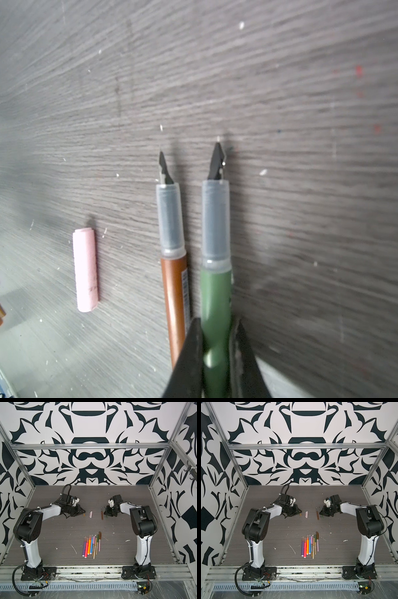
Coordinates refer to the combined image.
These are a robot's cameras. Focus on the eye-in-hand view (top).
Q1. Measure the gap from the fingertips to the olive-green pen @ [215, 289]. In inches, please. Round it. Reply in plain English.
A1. Measured at the fingertips, my distance to the olive-green pen @ [215, 289] is 1 in.

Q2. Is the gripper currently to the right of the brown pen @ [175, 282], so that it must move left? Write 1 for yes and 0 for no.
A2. 1

